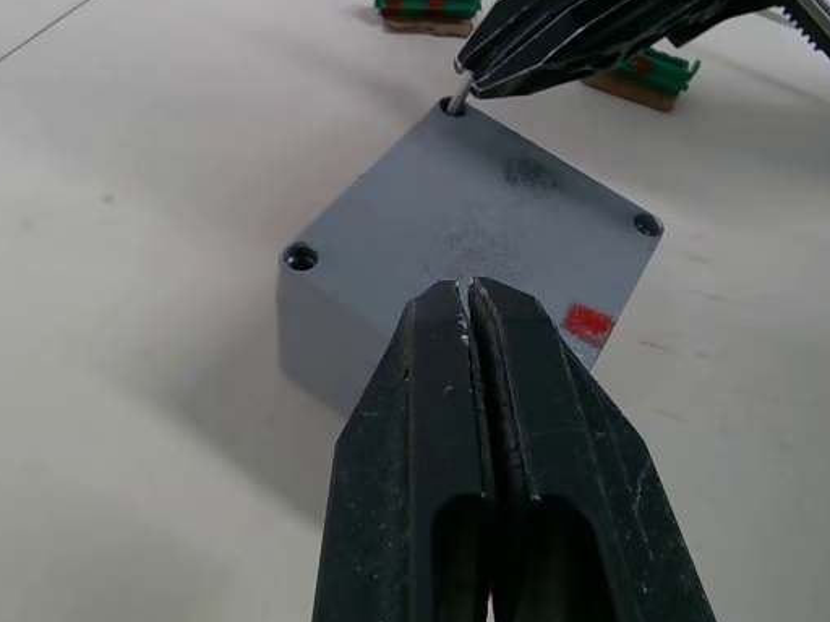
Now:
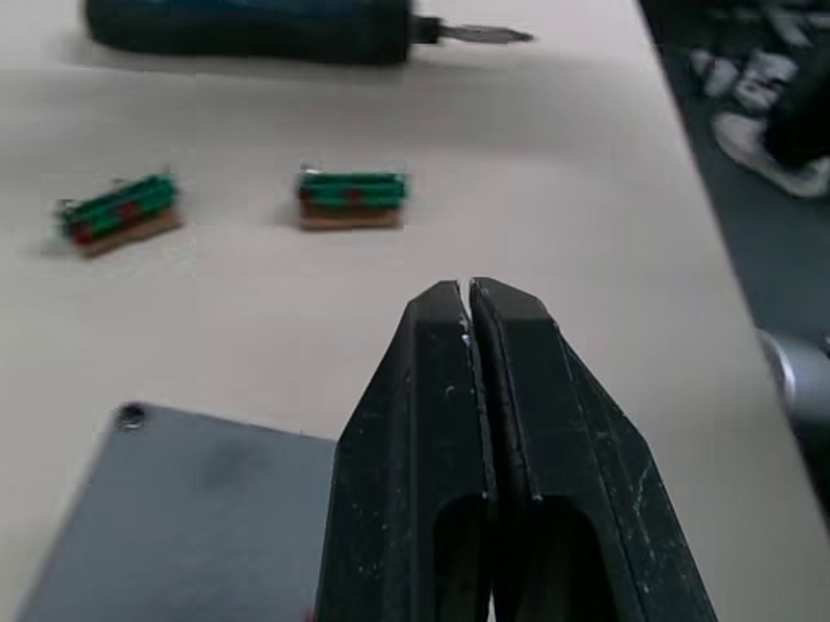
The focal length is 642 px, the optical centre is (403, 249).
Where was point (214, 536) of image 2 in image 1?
[505, 216]
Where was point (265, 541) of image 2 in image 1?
[547, 238]
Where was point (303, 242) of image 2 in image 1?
[585, 92]
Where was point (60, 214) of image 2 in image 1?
out of view
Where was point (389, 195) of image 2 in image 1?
[675, 79]
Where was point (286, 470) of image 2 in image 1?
[576, 198]
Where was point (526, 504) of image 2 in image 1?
on the gripper
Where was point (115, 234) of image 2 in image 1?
[419, 19]
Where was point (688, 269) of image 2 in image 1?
out of view
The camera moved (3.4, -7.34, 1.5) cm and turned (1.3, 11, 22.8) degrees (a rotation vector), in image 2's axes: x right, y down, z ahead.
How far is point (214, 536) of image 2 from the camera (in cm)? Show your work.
Match in image 1: (505, 216)
Lens distortion: small
Without the rotation = (505, 216) rotated by (-1.3, -11, -22.8) degrees = (366, 218)
Parallax in y = 218 - 536 = -318 px
Pixels from centre = 218 - 249 = -31 px
Depth = (focal length * move down - pixels from centre * move ahead) / parallax = (642 * (-7.34) - (-31) * 1.5) / (-318) = (-4712.28 - (-46.5)) / (-318) = -4665.78 / (-318) = 14.7 cm
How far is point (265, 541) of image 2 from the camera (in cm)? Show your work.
Match in image 1: (547, 238)
Lens distortion: small
Without the rotation = (547, 238) rotated by (-1.3, -11, -22.8) degrees = (412, 223)
Parallax in y = 223 - 541 = -318 px
Pixels from centre = 223 - 249 = -26 px
Depth = (focal length * move down - pixels from centre * move ahead) / parallax = (642 * (-7.34) - (-26) * 1.5) / (-318) = (-4712.28 - (-39)) / (-318) = -4673.28 / (-318) = 14.7 cm
